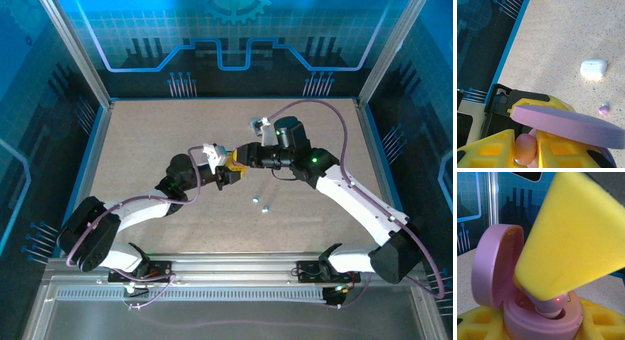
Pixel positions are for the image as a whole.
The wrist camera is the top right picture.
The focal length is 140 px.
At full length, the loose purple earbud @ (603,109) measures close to 1.1 in.
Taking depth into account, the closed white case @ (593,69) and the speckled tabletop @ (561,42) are 6.5 in apart.
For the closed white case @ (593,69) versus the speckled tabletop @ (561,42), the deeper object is the speckled tabletop.
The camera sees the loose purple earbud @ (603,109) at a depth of 11.6 in.
